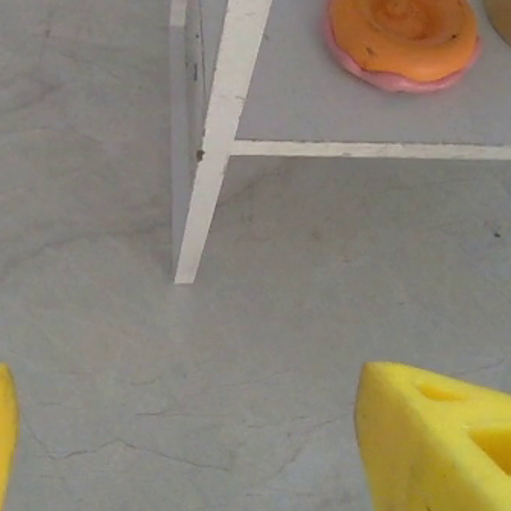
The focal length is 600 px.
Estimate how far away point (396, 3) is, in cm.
23.3
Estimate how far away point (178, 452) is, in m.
0.313
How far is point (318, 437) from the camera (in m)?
0.322
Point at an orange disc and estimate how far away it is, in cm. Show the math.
Location: (402, 26)
Opposite edges: (327, 4), (476, 38)
Size in the image = √((476 - 327)² + (38 - 4)²) = 153 px
Real size ≈ 5.8 cm
Distance = focal length · real size / size in the image = 600 · 5.8 / 153 = 22.7 cm
